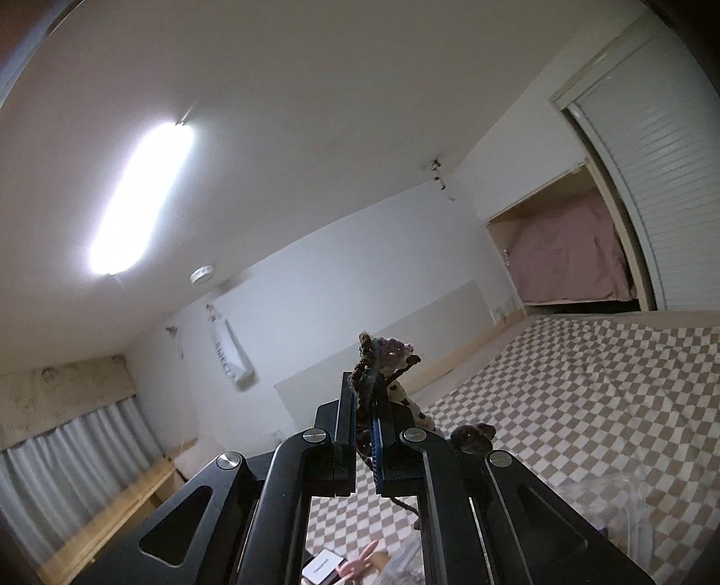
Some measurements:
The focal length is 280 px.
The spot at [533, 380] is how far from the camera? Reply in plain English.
The camera is separated from the spot at [533, 380] by 89.0 cm.
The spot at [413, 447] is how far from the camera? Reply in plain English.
The camera is separated from the spot at [413, 447] by 7.2 cm.
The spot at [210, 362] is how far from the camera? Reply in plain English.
The camera is separated from the spot at [210, 362] by 126.1 cm.
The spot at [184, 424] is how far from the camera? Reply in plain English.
The camera is separated from the spot at [184, 424] by 123.1 cm.
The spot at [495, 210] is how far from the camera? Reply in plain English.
The camera is separated from the spot at [495, 210] by 125.8 cm.
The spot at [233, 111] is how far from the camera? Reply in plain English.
The camera is separated from the spot at [233, 111] by 39.2 cm.
